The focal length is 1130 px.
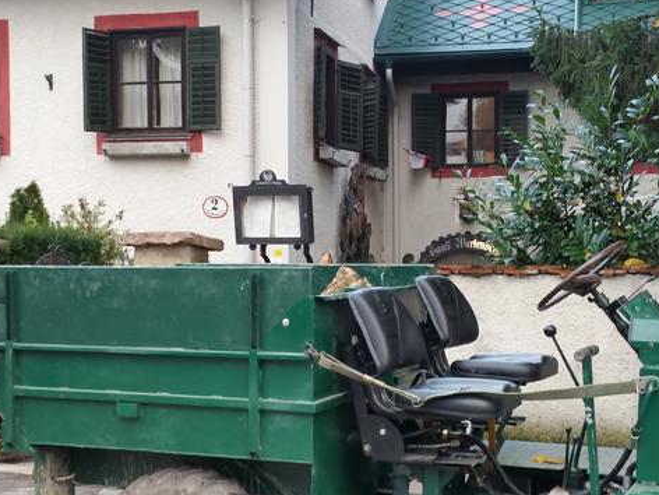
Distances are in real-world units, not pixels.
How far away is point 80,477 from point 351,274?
1585 millimetres

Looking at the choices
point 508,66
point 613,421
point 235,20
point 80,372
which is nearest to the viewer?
point 80,372

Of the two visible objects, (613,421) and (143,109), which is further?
(143,109)

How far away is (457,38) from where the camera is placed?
15.8 metres

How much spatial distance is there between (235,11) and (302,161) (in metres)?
1.74

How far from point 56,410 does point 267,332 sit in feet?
3.52

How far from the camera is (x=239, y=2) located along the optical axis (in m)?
12.1

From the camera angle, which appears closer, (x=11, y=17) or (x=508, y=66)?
(x=11, y=17)

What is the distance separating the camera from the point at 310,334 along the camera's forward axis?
452 cm

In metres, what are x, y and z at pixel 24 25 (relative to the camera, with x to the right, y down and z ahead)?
(-3.35, -2.43, 12.65)

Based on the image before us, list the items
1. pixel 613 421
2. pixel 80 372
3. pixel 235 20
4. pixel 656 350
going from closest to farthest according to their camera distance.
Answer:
pixel 656 350
pixel 80 372
pixel 613 421
pixel 235 20

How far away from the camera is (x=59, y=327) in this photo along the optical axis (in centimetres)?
495

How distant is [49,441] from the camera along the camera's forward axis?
16.3 feet

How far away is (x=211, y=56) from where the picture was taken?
12.1 meters

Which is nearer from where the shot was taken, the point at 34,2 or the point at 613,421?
the point at 613,421

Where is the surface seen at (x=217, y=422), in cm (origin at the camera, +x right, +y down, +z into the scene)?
(-46, 72, 467)

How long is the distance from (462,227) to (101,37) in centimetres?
588

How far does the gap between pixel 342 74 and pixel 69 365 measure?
9.21m

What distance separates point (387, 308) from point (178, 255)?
4.30 m

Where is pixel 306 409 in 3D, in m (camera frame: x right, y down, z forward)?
(-0.09, 0.64, 4.49)

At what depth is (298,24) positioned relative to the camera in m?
12.2

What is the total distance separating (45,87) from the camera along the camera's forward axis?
12.6 m

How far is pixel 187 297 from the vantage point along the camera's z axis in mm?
4713
